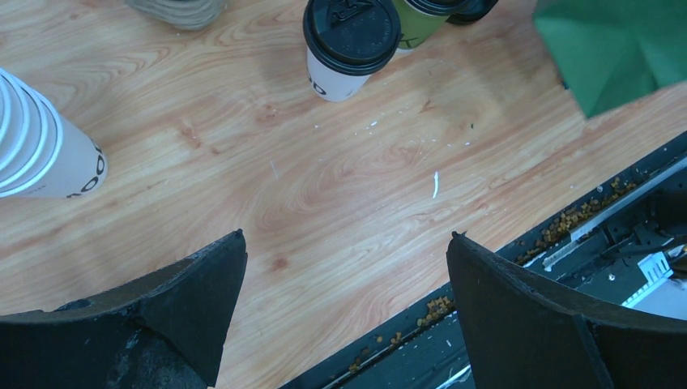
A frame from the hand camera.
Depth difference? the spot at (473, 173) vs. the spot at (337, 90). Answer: roughly 7.7 cm
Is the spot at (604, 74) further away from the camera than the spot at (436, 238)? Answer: no
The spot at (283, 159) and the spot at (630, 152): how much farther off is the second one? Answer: roughly 10.9 cm
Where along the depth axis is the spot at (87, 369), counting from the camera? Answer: roughly 5.9 cm
